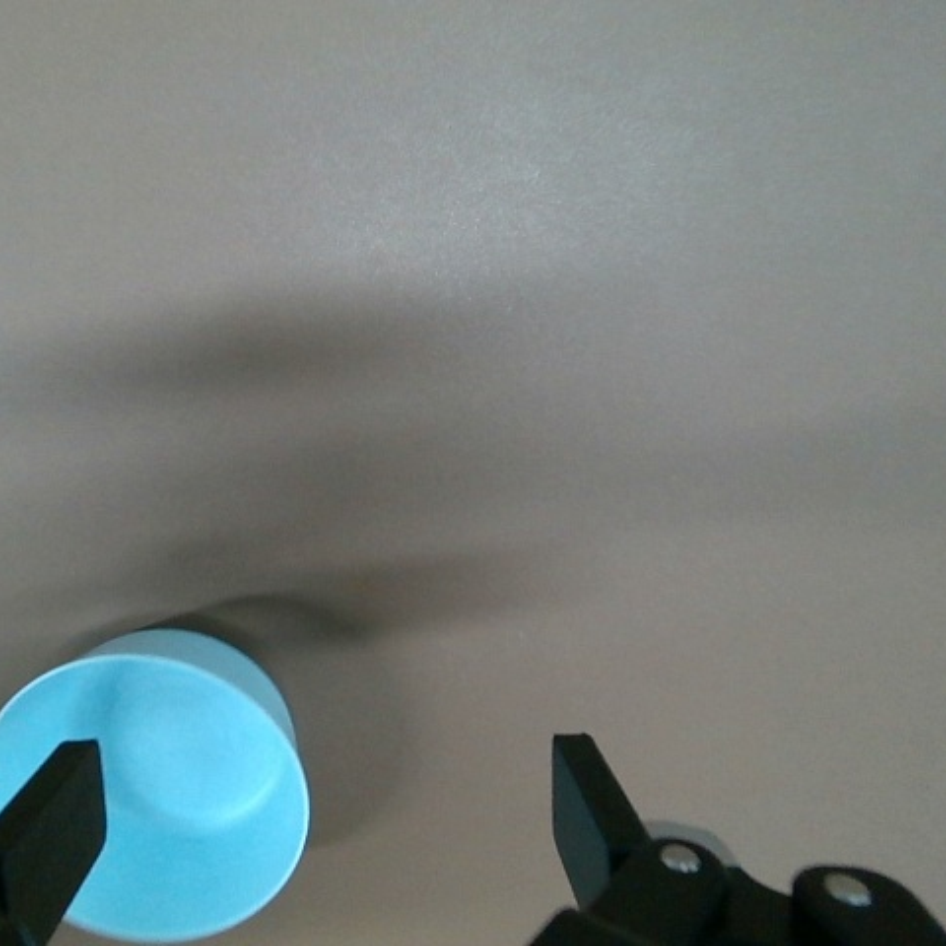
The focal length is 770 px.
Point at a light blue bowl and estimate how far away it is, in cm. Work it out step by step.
Location: (188, 720)
Edge pixels: (55, 670), (262, 906)
Size in the image = √((262 − 55)² + (906 − 670)²) = 314 px
Actual size ≈ 11.7 cm
Distance = focal length × actual size / size in the image = 770 × 11.7 / 314 = 28.7 cm
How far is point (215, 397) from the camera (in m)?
0.283
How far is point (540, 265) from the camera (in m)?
0.269
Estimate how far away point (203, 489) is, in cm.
29.2
